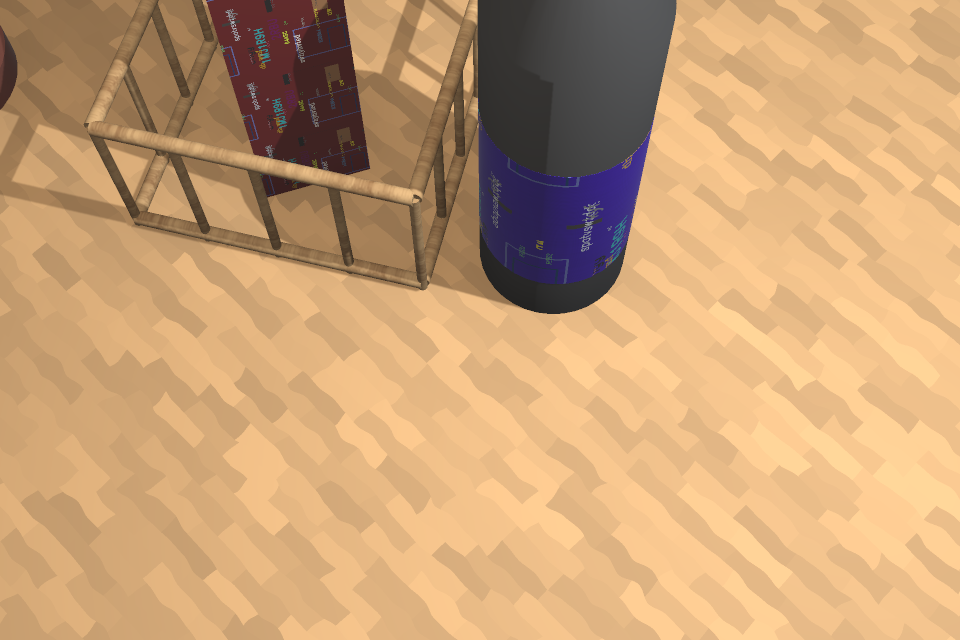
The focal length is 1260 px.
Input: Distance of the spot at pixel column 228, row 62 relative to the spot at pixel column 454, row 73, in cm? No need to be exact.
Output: 12
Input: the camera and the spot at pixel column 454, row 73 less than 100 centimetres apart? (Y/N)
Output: Y.
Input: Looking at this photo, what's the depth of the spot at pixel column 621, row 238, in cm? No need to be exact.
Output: 70
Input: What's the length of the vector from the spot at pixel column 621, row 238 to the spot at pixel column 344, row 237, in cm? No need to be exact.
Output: 16
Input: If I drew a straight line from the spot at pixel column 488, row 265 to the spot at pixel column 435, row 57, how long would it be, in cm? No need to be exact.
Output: 17
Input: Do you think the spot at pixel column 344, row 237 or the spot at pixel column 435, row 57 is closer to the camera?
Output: spot at pixel column 344, row 237
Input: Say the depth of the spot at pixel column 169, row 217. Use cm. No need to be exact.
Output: 77
